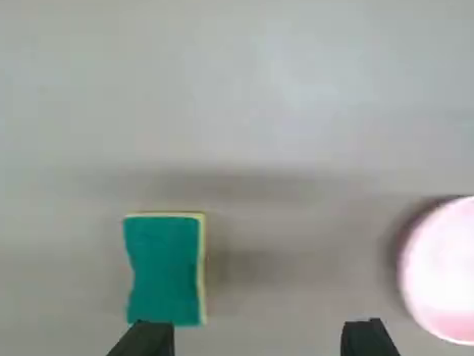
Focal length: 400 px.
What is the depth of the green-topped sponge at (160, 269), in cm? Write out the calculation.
Physical size ~ 6.4 cm
Edge pixels: (132, 270), (204, 268)
Size in pixels = sqrt((204 - 132)**2 + (270 - 268)**2) = 72 px
Depth = focal length * physical size / size in pixels = 400 * 6.4 / 72 = 35.6 cm
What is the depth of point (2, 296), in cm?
38.1
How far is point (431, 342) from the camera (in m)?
0.408
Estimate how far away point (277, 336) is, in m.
0.400
